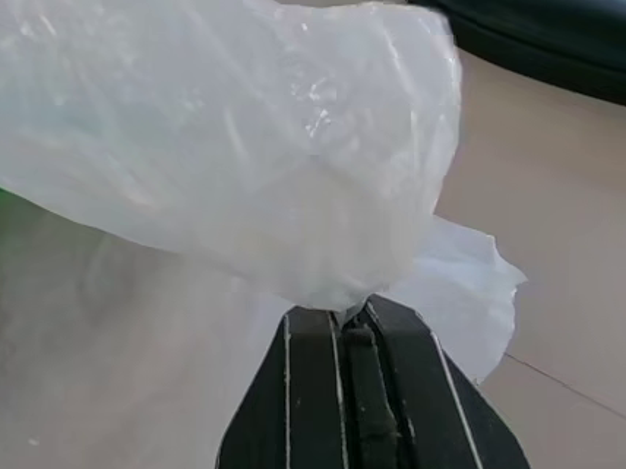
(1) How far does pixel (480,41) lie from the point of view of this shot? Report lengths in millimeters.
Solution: roughly 297 mm
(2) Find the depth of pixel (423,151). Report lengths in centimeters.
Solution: roughly 8.9 cm
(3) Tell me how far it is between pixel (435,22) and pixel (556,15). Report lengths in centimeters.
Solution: roughly 21.0 cm
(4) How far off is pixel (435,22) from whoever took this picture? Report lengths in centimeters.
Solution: roughly 10.3 cm
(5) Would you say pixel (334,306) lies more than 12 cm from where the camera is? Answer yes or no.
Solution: no
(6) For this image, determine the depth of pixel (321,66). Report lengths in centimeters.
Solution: roughly 9.3 cm
